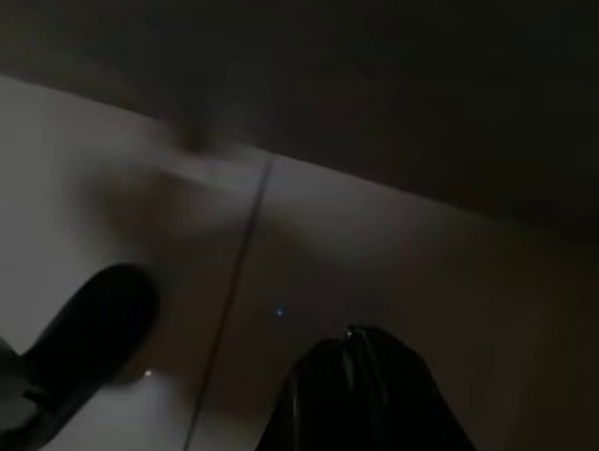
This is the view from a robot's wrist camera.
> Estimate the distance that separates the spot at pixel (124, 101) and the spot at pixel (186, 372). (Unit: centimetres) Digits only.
21.7
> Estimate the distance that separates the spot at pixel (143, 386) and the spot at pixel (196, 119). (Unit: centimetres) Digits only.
22.2
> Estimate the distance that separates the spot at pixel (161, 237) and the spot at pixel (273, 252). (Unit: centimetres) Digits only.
9.3
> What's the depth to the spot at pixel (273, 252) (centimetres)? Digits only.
61.7
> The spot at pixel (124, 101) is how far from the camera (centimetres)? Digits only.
59.1
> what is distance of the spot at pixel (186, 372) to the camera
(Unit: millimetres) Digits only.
624
